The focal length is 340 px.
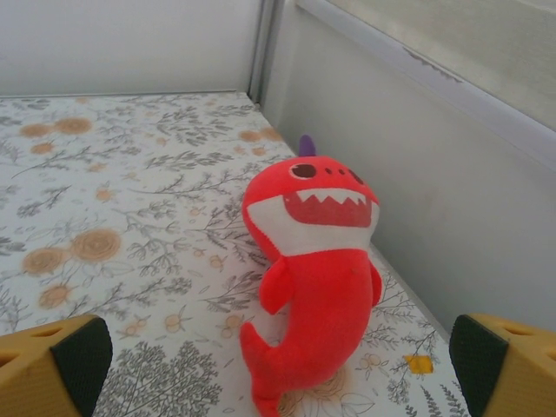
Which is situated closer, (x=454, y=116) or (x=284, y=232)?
(x=284, y=232)

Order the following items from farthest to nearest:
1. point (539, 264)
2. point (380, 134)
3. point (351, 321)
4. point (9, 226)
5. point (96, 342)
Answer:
point (380, 134)
point (539, 264)
point (9, 226)
point (351, 321)
point (96, 342)

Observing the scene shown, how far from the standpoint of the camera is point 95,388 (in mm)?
88

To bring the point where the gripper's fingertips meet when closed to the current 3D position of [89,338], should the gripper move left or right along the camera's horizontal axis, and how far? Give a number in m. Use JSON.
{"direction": "left", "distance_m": 0.048}

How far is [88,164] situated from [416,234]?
0.410m

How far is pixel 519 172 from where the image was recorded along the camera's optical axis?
12.81 inches

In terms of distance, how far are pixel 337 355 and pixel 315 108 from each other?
0.452 meters

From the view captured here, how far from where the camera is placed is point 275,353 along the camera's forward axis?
0.229 metres

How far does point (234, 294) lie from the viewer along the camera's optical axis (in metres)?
0.299

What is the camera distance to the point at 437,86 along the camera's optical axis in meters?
0.373

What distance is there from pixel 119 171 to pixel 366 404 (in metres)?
0.333

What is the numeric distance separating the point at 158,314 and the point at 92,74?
0.425 metres

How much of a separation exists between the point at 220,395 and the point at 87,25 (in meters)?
0.507

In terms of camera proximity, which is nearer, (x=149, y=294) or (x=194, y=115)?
(x=149, y=294)

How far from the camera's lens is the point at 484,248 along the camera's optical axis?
1.216 feet

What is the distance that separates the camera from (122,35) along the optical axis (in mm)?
501

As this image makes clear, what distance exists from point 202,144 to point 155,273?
0.209 m

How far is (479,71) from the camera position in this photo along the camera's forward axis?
33.4 cm

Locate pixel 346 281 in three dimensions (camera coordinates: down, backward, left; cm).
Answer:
(5.4, -25.4, -5.0)

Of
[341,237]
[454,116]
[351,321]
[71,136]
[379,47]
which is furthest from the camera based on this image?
[379,47]

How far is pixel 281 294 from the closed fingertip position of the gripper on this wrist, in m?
0.171

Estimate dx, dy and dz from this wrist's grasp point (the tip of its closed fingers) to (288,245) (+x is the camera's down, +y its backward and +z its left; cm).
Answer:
(-0.4, -17.7, -0.7)

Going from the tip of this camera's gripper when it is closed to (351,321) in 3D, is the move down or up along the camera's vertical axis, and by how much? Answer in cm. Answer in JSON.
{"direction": "down", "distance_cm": 4.8}

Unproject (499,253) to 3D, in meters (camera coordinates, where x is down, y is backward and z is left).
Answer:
(0.048, -0.357, -0.232)

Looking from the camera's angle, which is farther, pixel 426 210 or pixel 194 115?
pixel 194 115

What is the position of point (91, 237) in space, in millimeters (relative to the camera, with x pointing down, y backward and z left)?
(27, -311, 171)

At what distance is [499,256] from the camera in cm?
35.9
